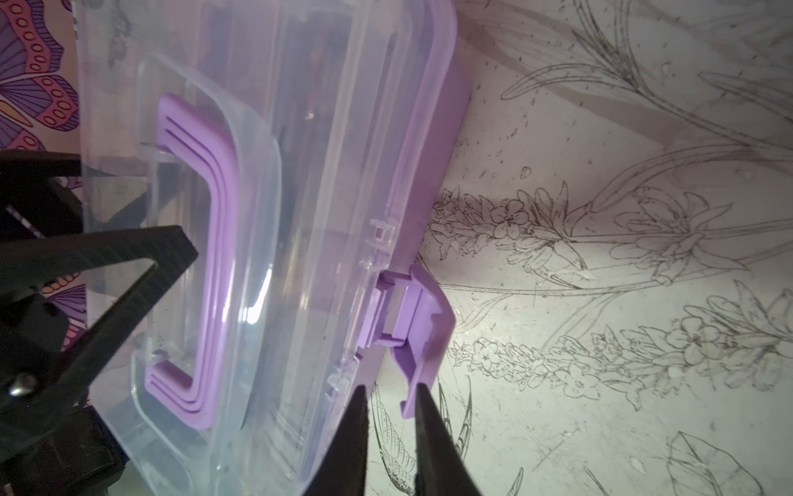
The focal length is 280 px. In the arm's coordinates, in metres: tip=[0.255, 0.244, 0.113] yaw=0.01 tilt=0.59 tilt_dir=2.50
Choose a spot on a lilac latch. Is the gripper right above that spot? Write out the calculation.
Lilac latch: pixel (412, 318)
Going straight down, the gripper lands at: (426, 356)
Error right in the picture ~ -0.012 m
Error up in the picture ~ 0.011 m
Picture right, in the arm's axes = (cos(yaw), sin(yaw)) = (cos(0.01), sin(0.01)) = (1.000, 0.010)
Picture up, in the arm's axes = (-sin(yaw), cos(yaw)) = (-0.010, 1.000)
Move = error right * picture right + error up * picture up = -0.012 * (1.000, 0.010) + 0.011 * (-0.010, 1.000) = (-0.012, 0.011) m
New position = tip + move = (0.255, 0.244) + (-0.012, 0.011) = (0.243, 0.255) m
Length of the move = sqrt((-0.012)**2 + 0.011**2) = 0.016 m
Lined up (within 0.02 m)? 0.016 < 0.02, so yes
